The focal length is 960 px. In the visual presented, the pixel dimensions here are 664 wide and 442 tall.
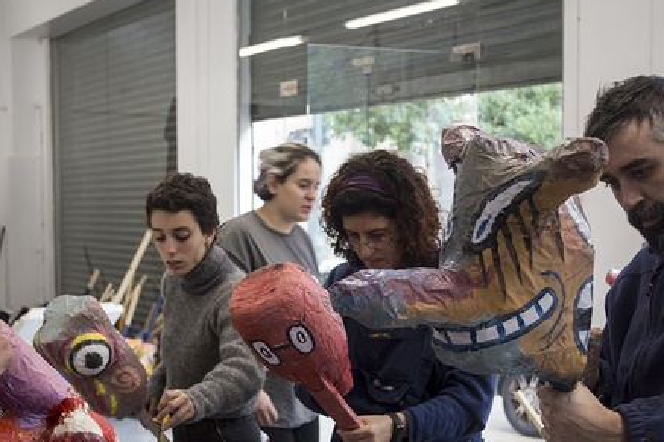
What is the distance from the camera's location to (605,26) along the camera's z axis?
10.8 ft

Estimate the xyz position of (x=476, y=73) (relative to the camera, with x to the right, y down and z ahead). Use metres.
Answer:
(0.62, -0.63, 4.21)

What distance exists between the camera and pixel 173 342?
269 cm

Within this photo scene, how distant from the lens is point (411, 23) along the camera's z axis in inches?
183

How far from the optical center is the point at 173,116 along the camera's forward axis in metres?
6.74

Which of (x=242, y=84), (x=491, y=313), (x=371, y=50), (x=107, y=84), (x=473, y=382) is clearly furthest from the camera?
(x=107, y=84)

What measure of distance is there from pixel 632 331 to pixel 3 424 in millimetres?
1072

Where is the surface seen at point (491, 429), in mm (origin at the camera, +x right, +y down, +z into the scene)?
(829, 1082, 4972)

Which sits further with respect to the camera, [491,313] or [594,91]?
[594,91]

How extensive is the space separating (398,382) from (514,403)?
3.03 m

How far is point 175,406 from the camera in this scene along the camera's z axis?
2.30 m

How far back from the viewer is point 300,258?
3.32 metres

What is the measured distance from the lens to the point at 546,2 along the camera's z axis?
12.7 feet

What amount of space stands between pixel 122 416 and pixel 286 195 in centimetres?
123

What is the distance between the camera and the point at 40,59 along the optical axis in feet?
28.7

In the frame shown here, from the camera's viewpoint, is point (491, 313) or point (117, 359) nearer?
point (491, 313)

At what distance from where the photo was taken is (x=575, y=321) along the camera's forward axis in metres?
1.30

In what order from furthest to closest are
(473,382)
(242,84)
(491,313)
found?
(242,84) > (473,382) > (491,313)

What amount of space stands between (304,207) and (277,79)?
7.72 feet

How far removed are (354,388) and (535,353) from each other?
0.85 m

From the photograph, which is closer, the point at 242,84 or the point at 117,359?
the point at 117,359

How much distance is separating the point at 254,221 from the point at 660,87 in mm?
1909

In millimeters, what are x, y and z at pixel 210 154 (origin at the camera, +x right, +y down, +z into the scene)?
(-755, -412, 5990)
